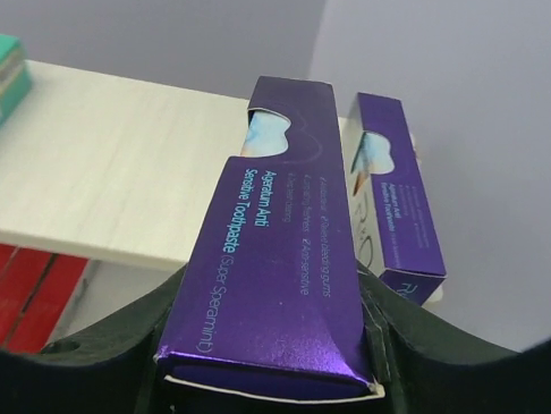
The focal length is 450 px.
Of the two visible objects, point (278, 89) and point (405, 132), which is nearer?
point (278, 89)

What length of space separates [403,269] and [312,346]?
0.20 m

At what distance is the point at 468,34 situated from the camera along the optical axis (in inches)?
17.02

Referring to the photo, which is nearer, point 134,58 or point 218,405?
point 218,405

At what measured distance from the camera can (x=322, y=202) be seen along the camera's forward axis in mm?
127

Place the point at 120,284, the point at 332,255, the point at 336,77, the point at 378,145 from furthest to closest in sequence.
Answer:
the point at 336,77 → the point at 120,284 → the point at 378,145 → the point at 332,255

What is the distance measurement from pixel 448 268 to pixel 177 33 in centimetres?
43.5

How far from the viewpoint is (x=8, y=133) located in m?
0.35

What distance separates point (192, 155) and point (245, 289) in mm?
291

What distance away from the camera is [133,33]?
516 mm

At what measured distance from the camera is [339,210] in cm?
12.5

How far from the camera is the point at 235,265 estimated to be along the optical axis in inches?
3.97

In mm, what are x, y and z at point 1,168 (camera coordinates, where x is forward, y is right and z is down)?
(328, -204, -29)

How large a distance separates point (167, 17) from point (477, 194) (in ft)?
1.33

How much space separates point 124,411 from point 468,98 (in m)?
0.47

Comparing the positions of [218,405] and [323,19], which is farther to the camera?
[323,19]

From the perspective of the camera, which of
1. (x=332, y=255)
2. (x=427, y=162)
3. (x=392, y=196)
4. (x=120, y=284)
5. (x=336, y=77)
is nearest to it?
(x=332, y=255)

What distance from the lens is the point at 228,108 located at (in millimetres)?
421

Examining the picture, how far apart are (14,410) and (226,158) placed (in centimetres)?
33.7

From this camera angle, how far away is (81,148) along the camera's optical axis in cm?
35.7

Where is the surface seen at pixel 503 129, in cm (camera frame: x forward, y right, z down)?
(42.4, 21.9, -7.4)

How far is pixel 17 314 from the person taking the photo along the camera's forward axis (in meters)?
0.50

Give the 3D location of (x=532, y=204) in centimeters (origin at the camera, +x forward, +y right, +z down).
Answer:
(41.6, 24.1, -0.2)
